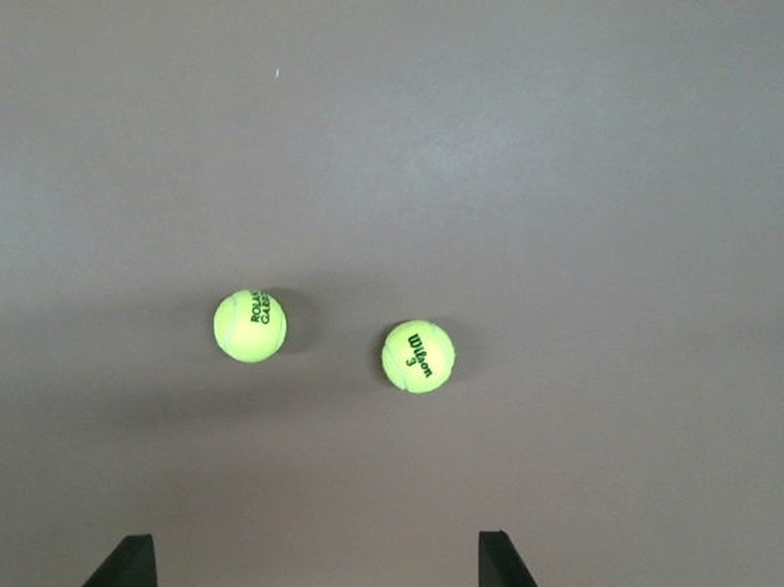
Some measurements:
side-to-side offset of the yellow-green tennis ball at pixel (251,322) from fingertips
Use centimetres. No need to be exact. Don't use digits.
Answer: eight centimetres to the left
Does the hand have to go higher or lower in its camera image to point at the yellow-green tennis ball at pixel (251,322)?
Answer: up
How far ahead along the tool axis is the yellow-green tennis ball at pixel (251,322) from the TCP? Use centimetres. No need to be exact. Don't use digits.
Answer: thirty-three centimetres
